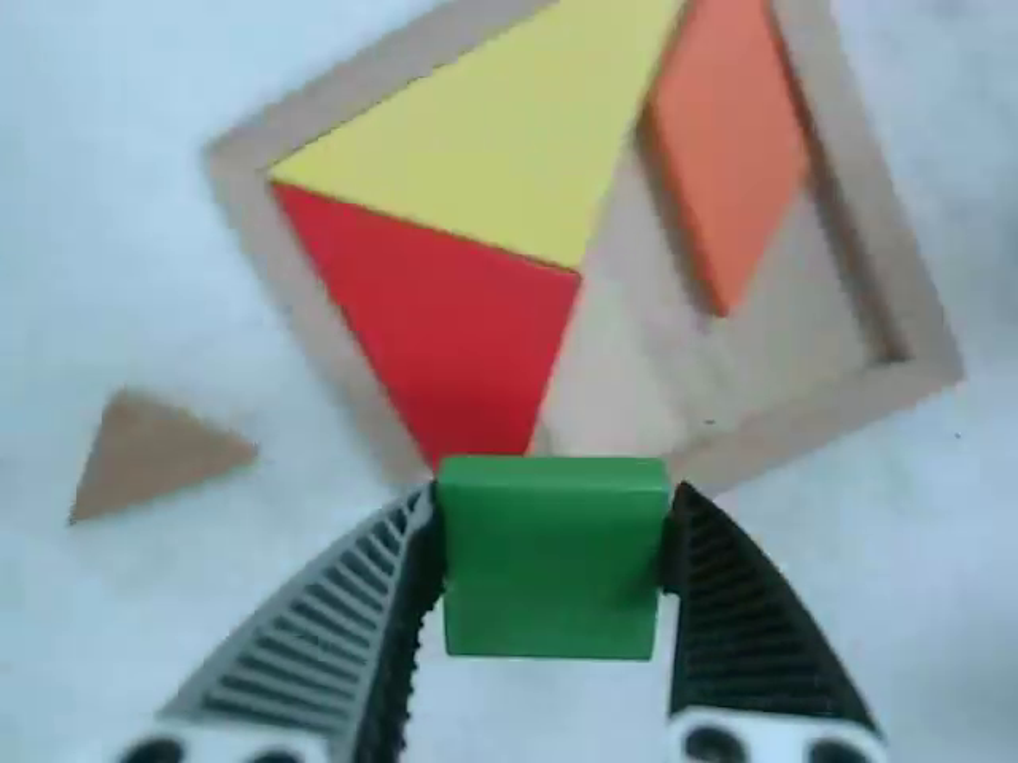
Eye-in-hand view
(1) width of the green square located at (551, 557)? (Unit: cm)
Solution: Approximately 3.6cm.
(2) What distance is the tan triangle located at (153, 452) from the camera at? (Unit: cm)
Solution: Approximately 16.7cm.
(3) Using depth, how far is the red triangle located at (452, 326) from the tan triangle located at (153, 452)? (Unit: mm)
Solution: Approximately 77mm.
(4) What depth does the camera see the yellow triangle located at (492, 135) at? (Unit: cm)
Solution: Approximately 14.5cm.
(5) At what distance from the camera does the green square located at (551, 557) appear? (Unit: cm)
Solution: Approximately 12.0cm.
